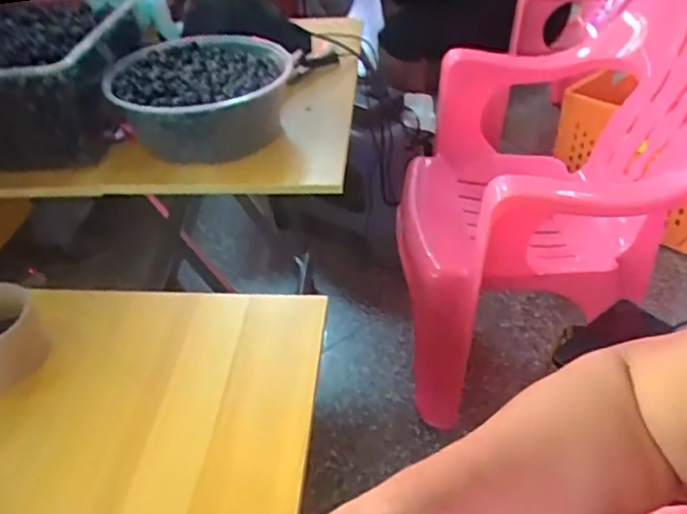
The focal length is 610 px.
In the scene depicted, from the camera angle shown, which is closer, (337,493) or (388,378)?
(337,493)

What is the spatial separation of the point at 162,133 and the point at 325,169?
20.2 centimetres

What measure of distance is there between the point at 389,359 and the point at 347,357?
0.281 ft

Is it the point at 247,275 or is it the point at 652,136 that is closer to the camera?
the point at 652,136

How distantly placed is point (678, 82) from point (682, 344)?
732 mm

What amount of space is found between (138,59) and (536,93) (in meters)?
1.40

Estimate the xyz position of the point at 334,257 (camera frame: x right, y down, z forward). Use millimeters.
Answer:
(-21, 1, 1405)

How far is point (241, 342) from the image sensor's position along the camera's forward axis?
0.52m

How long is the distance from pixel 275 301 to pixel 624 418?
324 mm

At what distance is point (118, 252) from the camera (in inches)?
50.37

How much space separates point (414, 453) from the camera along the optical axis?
1.02 m

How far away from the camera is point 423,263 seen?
98.1 cm

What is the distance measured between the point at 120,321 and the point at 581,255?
0.69 m

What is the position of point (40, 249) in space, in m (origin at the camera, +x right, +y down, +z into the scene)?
(-0.680, -0.018, 1.370)

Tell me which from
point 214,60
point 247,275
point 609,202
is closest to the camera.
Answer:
point 609,202

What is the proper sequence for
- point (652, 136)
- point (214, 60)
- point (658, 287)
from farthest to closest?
point (658, 287)
point (652, 136)
point (214, 60)

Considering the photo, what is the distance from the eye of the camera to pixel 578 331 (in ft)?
2.50

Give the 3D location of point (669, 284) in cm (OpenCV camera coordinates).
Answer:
(69.2, 5.9, 129.5)

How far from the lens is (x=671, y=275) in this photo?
1290 mm

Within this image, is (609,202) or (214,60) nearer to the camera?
(609,202)

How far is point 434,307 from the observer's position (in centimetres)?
98.4

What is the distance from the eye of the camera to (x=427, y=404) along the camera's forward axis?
1.08 metres

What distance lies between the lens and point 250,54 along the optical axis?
0.87 meters
